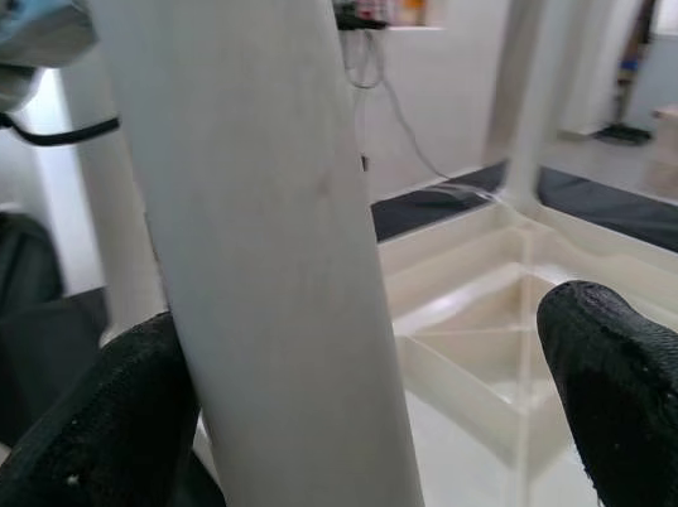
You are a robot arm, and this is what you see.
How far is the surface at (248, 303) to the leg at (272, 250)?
0.8 cm
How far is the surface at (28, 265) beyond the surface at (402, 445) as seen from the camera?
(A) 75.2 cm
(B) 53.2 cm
A
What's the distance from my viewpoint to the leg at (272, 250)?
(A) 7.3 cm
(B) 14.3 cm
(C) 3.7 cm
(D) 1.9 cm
A
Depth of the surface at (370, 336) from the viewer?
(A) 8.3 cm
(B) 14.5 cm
A
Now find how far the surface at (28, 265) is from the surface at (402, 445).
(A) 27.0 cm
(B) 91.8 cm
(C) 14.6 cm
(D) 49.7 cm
B
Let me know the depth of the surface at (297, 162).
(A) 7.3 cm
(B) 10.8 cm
A
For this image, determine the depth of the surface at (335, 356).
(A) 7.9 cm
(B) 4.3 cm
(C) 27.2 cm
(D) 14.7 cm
A
